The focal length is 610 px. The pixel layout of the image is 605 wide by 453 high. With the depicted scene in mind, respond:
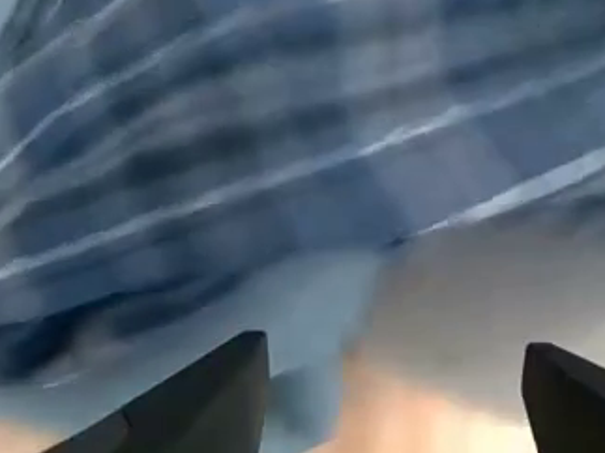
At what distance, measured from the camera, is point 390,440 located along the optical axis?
1.266ft

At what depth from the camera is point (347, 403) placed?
0.371 m

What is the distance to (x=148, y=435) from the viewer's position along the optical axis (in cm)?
6.9

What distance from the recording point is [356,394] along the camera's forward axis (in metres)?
0.373

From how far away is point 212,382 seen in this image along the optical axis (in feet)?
0.280

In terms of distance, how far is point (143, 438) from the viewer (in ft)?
0.223

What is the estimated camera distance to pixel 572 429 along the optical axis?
8.6 centimetres

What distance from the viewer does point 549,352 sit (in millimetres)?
97
